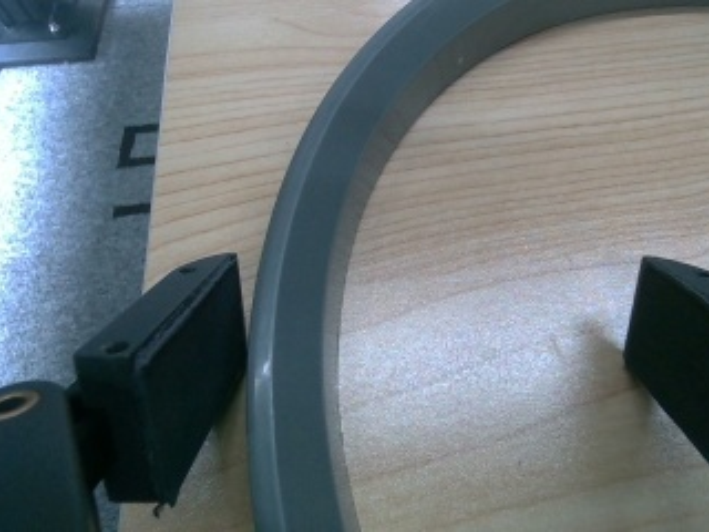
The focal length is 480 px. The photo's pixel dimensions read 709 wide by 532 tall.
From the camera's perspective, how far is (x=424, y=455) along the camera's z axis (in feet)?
0.31

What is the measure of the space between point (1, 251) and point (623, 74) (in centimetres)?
100.1

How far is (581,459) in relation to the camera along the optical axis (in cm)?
9.1

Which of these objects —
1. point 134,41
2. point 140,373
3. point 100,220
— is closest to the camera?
point 140,373

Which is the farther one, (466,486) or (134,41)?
(134,41)

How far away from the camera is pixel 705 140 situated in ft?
0.40

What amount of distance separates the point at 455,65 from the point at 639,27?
66 millimetres

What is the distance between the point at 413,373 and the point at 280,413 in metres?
0.04

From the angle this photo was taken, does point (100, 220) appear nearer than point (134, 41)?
Yes

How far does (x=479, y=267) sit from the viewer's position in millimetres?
111

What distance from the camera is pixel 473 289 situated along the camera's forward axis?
109mm

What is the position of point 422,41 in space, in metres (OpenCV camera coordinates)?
(0.016, -0.052, 0.111)

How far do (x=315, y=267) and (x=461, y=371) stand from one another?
39mm

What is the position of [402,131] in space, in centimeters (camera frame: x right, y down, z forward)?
(1.3, -3.6, 12.7)

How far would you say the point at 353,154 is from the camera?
9.8cm

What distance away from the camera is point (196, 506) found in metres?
0.09

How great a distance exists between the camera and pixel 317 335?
83mm

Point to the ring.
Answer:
(291, 333)
